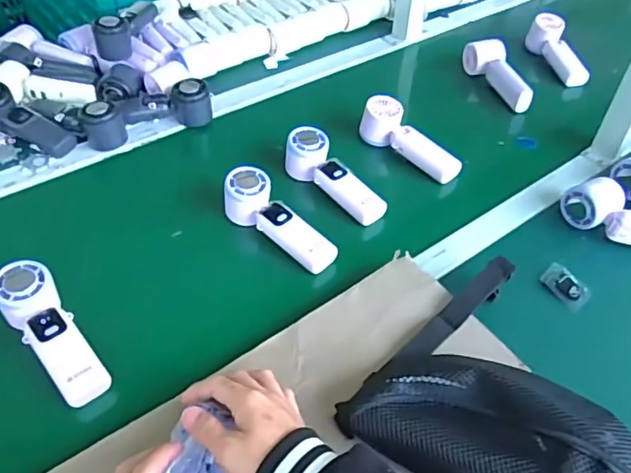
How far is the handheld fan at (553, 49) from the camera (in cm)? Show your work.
Edge pixels: (532, 22), (589, 77)
Actual size: about 14.3 cm
Size in pixels = sqrt((589 - 532)^2 + (77 - 22)^2) = 79 px
Focal length: about 560 px
Depth = focal length * actual size / size in pixels = 560 * 14.3 / 79 = 101.4 cm
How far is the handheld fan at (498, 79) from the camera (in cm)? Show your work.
Edge pixels: (465, 45), (532, 100)
Actual size: about 14.4 cm
Size in pixels = sqrt((532 - 465)^2 + (100 - 45)^2) = 87 px
Depth = focal length * actual size / size in pixels = 560 * 14.4 / 87 = 92.7 cm
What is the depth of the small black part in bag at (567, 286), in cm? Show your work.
Edge pixels: (546, 269), (585, 303)
Actual size: about 6.2 cm
Size in pixels = sqrt((585 - 546)^2 + (303 - 269)^2) = 52 px
Depth = focal length * actual size / size in pixels = 560 * 6.2 / 52 = 66.8 cm
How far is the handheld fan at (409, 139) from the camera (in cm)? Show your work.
Edge pixels: (363, 112), (462, 167)
Actual size: about 16.3 cm
Size in pixels = sqrt((462 - 363)^2 + (167 - 112)^2) = 113 px
Depth = focal length * actual size / size in pixels = 560 * 16.3 / 113 = 80.8 cm
